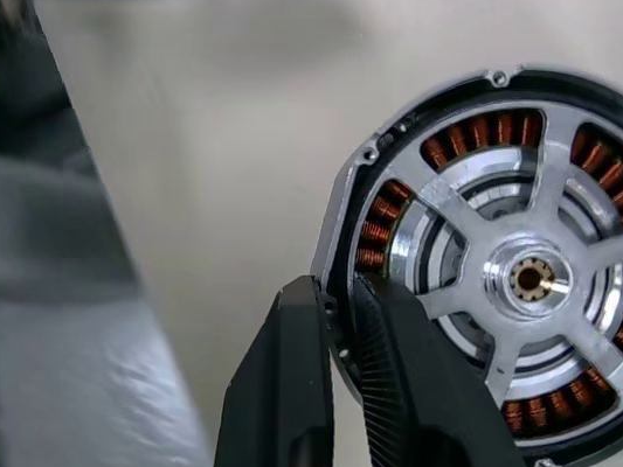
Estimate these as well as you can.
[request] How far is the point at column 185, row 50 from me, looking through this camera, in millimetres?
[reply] 177 mm
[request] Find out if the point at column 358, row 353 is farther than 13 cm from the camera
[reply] no
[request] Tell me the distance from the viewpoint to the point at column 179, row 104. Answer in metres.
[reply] 0.174 m
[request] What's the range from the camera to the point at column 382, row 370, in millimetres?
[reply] 72 mm
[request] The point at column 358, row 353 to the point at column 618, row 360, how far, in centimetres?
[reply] 5.1 cm
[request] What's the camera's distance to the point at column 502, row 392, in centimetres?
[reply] 9.2 cm
